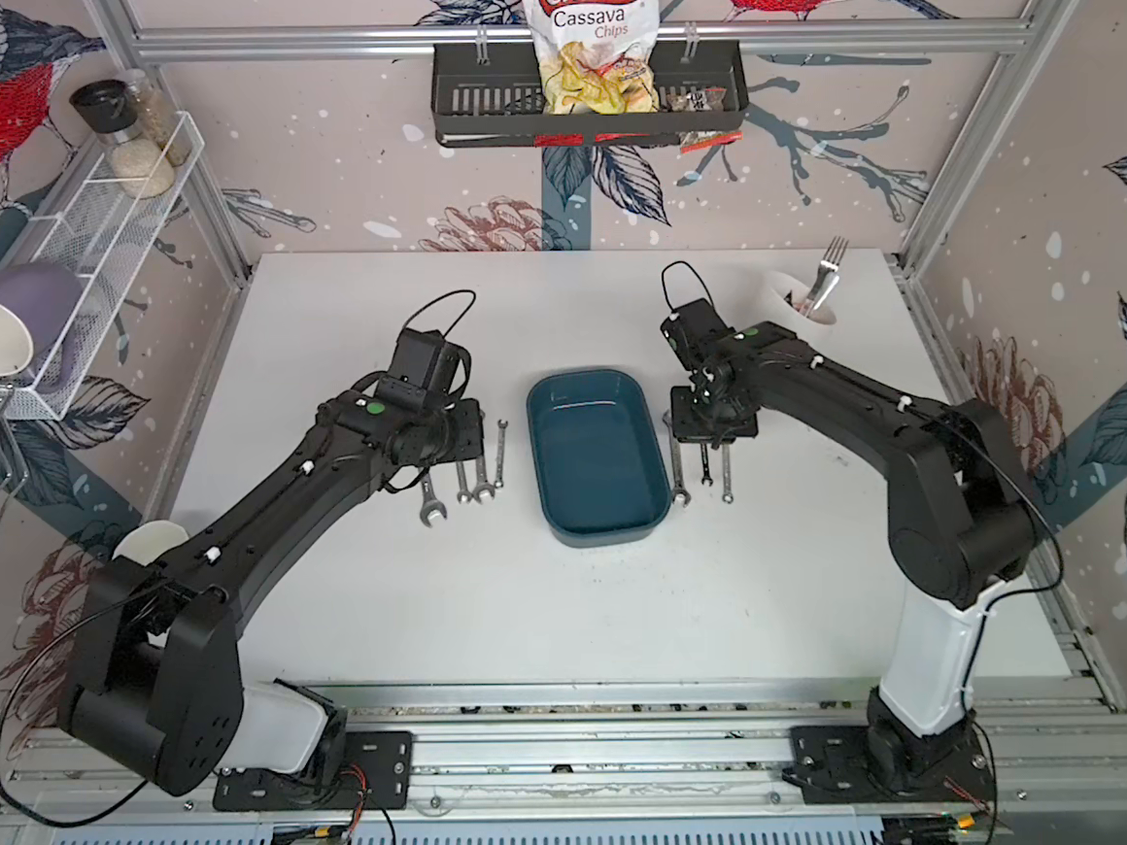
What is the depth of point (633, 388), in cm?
99.5
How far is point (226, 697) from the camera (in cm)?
44.5
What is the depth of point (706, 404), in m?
0.797
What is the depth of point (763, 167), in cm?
116.8
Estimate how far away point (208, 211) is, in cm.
115.5
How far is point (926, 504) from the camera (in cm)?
50.0
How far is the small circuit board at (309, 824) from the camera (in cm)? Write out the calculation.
Opposite edges: (273, 824), (345, 824)
Actual size: about 7.8 cm
Size in pixels = 345 - 273 = 72 px
Focal length: about 710 px
Depth = focal length * actual size / size in pixels = 710 * 7.8 / 72 = 76.9 cm
